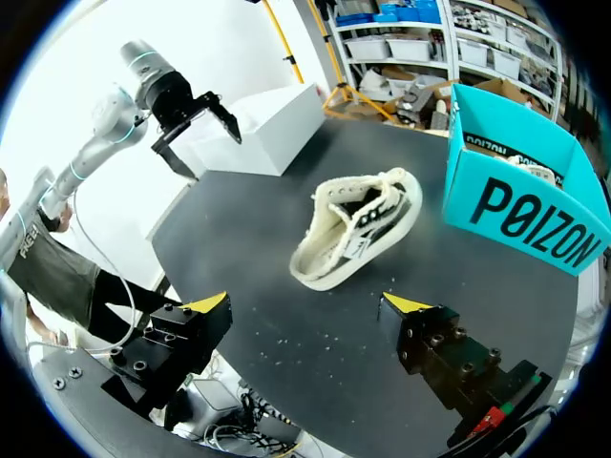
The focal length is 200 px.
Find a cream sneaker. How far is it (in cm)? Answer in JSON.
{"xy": [359, 226], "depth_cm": 25.4}
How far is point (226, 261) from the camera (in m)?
0.406
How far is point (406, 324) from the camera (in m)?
0.075
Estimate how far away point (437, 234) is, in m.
0.286
